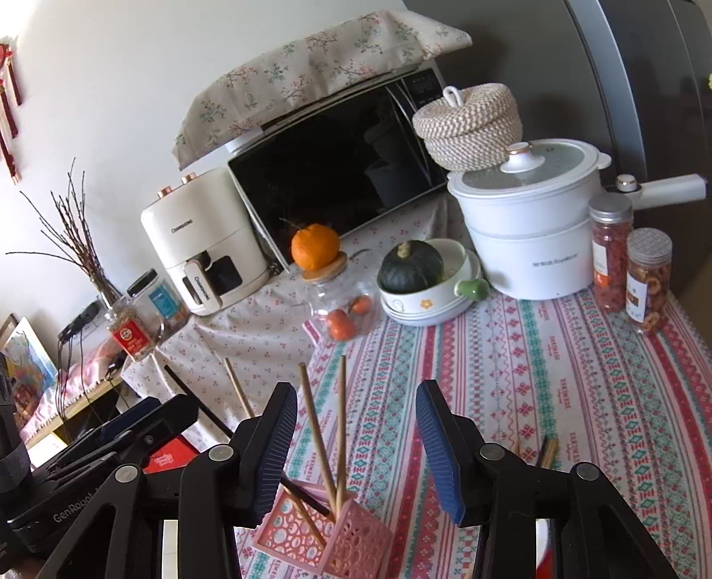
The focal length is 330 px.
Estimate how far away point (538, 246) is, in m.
0.37
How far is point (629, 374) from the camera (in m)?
0.27
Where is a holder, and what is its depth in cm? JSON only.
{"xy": [359, 541], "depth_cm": 21.9}
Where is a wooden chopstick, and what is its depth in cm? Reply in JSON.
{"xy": [329, 485], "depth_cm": 21.7}
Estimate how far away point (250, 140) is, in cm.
52.2
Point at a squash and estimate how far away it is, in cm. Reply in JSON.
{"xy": [411, 266], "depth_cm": 48.2}
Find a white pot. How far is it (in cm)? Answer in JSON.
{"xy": [537, 193], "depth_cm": 32.4}
